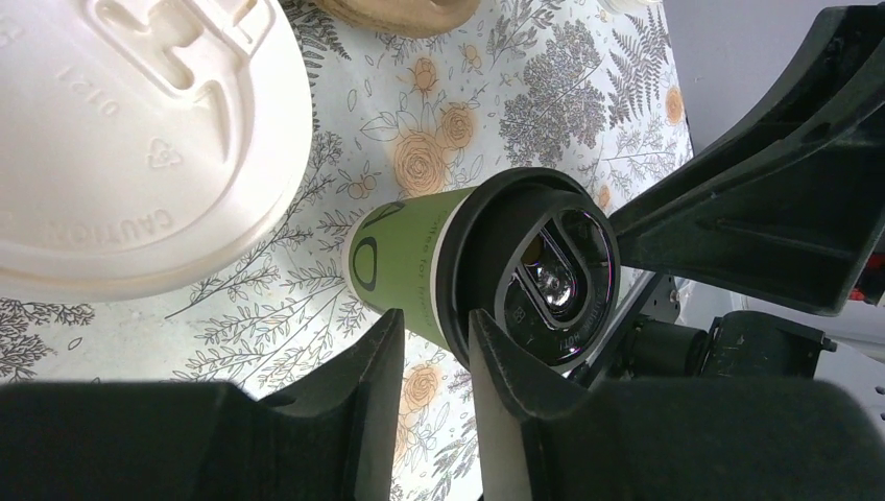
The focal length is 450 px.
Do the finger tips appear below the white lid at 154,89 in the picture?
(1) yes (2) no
1
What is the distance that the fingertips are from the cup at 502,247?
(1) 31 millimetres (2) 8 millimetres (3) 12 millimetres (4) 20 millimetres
1
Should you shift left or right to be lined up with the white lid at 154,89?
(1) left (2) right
1
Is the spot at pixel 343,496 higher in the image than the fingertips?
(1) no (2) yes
1
